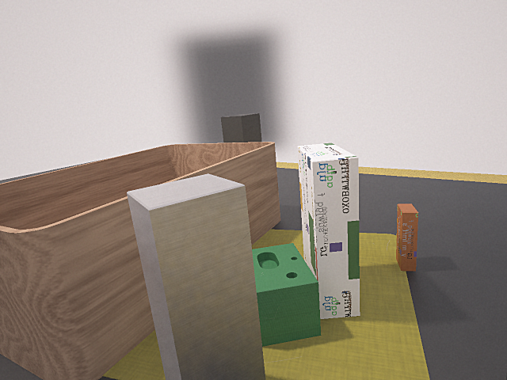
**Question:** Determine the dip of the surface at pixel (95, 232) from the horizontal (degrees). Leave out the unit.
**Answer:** 90

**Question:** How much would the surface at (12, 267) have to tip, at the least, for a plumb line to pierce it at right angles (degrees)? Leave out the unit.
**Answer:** 90

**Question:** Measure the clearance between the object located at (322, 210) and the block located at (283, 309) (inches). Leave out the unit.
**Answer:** 0.2

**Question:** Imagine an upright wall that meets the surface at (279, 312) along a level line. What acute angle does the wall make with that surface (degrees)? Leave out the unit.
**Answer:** 0

